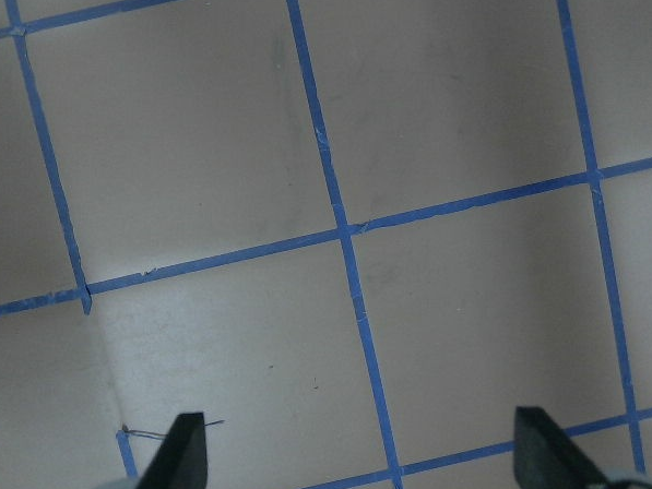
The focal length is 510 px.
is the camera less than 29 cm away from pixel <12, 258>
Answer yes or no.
no
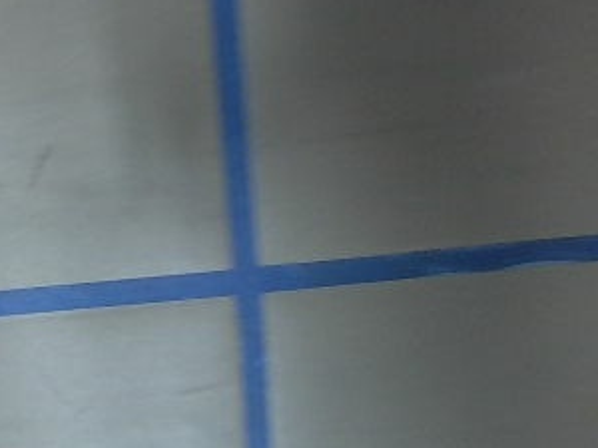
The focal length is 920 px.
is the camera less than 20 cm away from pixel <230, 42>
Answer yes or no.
no
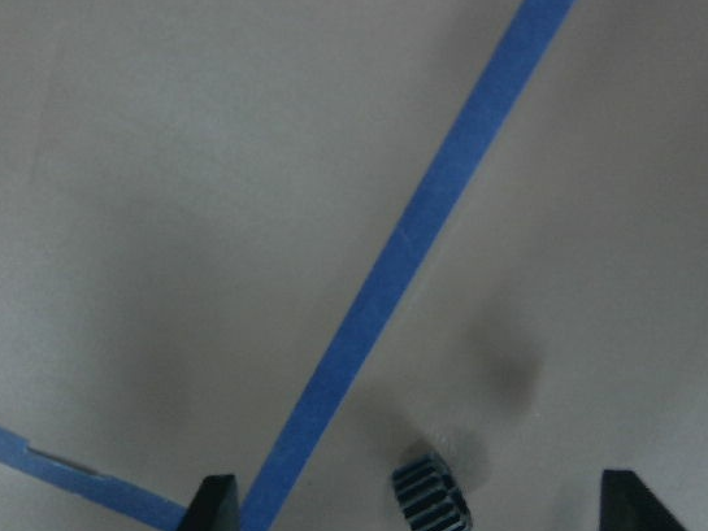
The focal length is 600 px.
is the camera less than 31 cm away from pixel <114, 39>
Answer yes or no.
yes
